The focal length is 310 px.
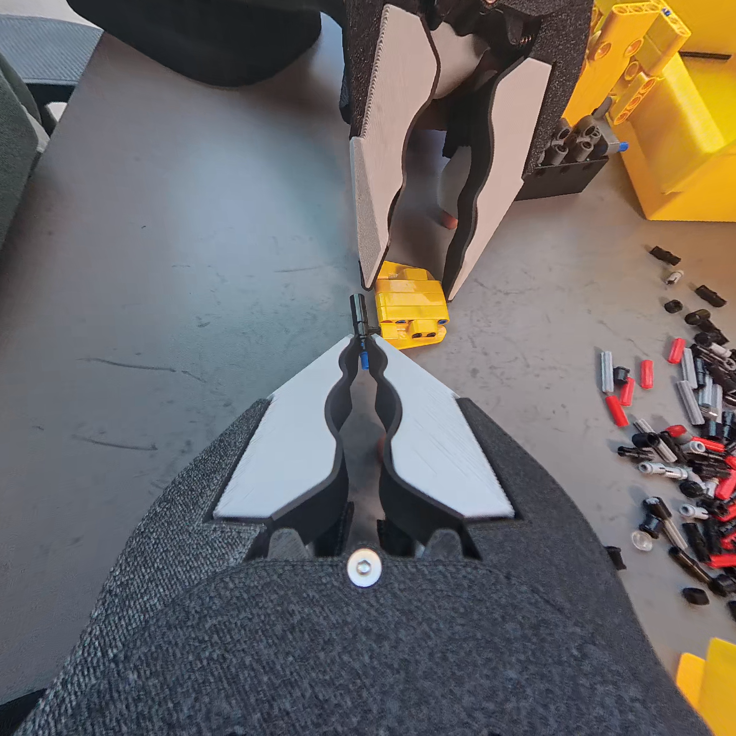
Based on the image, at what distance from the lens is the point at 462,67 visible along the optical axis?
0.460 ft

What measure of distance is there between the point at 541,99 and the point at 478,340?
107 mm

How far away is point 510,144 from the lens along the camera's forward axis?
13.7 cm

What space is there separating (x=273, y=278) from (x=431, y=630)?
0.167 metres

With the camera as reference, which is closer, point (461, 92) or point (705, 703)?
point (705, 703)

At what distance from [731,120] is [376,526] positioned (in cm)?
39.7

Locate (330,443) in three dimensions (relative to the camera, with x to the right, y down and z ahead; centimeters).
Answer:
(-1.0, 2.0, 8.0)

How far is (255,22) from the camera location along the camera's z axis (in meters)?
0.206

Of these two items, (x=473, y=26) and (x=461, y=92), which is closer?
(x=473, y=26)

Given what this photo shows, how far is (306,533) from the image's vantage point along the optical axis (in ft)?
0.230

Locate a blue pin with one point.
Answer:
[363,360]

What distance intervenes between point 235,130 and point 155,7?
0.306 feet

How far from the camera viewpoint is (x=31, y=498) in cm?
13.0

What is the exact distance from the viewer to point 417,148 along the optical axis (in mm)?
211

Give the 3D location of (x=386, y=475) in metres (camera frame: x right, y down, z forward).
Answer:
(0.004, 0.026, 0.075)

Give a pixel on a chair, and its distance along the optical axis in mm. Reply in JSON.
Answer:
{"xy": [20, 139], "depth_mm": 149}

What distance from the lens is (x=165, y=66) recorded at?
8.49 inches

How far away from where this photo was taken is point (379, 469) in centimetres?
14.5

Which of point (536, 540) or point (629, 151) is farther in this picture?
point (629, 151)
